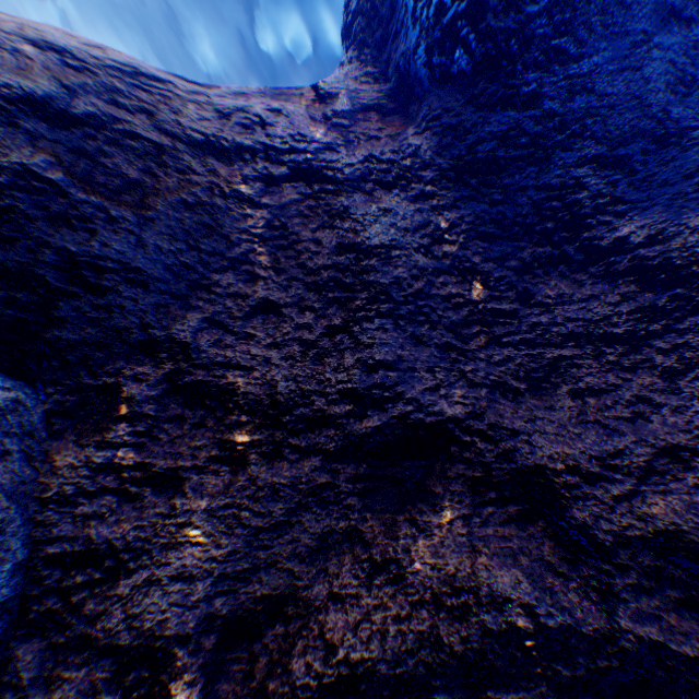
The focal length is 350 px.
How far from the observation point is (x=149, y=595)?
5.29ft

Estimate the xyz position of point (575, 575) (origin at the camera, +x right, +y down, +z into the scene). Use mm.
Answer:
(1035, 1035, 1604)

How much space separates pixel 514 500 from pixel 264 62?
43.8 ft

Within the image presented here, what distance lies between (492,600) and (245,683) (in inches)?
45.3

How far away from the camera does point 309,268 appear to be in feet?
7.69

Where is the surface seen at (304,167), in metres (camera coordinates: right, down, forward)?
(-0.33, -1.31, 2.52)

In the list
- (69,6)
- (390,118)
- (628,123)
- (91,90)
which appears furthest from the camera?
(69,6)

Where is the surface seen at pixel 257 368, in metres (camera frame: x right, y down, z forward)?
(-0.55, 0.11, 2.06)

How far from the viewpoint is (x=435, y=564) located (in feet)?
5.49

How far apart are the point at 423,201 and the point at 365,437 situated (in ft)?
5.48

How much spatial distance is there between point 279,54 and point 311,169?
10477mm

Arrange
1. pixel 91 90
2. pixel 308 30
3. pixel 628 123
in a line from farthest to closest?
pixel 308 30
pixel 628 123
pixel 91 90

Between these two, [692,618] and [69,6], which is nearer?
[692,618]

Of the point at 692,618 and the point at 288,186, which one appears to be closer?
the point at 692,618

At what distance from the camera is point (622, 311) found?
203 centimetres

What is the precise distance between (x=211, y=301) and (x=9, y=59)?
1470mm

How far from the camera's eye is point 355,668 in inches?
58.3

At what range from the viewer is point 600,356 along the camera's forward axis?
1972 millimetres

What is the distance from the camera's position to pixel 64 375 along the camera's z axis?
1873mm

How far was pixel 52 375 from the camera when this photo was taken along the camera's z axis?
6.08ft

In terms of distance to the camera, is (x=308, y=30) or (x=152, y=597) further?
(x=308, y=30)

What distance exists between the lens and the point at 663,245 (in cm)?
198

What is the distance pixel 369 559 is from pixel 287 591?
437 millimetres
